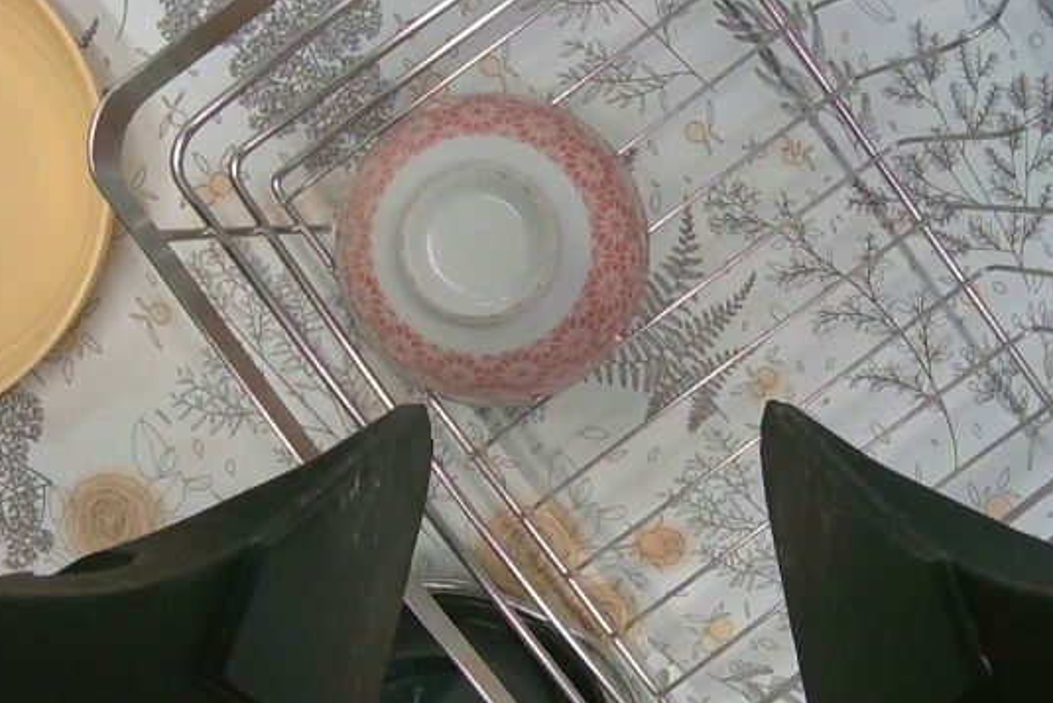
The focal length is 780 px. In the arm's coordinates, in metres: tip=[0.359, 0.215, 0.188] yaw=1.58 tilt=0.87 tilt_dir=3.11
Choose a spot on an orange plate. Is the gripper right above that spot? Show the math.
Orange plate: pixel (38, 209)
Spot straight below the gripper: (582, 377)
Error right in the image ≈ -0.215 m
Error up in the image ≈ 0.064 m
Image right, in the arm's axes = (cos(yaw), sin(yaw)) = (cos(1.58), sin(1.58)) = (-0.009, 1.000)
Image up, in the arm's axes = (-sin(yaw), cos(yaw)) = (-1.000, -0.009)
Move = error right · image right + error up · image up = -0.215 · (-0.009, 1.000) + 0.064 · (-1.000, -0.009) = (-0.062, -0.216) m
Goal = tip + move = (0.359, 0.215) + (-0.062, -0.216) = (0.297, -0.001) m
Length of the move = √((-0.062)² + (-0.216)²) = 0.225 m
Lined up (within 0.02 m)? 0.225 ≥ 0.02, so no
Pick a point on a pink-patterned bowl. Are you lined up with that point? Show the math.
Pink-patterned bowl: pixel (493, 233)
Spot straight below the gripper: (582, 377)
Error right in the image ≈ -0.028 m
Error up in the image ≈ 0.045 m
Image right, in the arm's axes = (cos(yaw), sin(yaw)) = (cos(1.58), sin(1.58)) = (-0.009, 1.000)
Image up, in the arm's axes = (-sin(yaw), cos(yaw)) = (-1.000, -0.009)
Move = error right · image right + error up · image up = -0.028 · (-0.009, 1.000) + 0.045 · (-1.000, -0.009) = (-0.045, -0.028) m
Goal = tip + move = (0.359, 0.215) + (-0.045, -0.028) = (0.314, 0.187) m
Length of the move = √((-0.045)² + (-0.028)²) = 0.053 m
Lined up (within 0.02 m)? 0.053 ≥ 0.02, so no
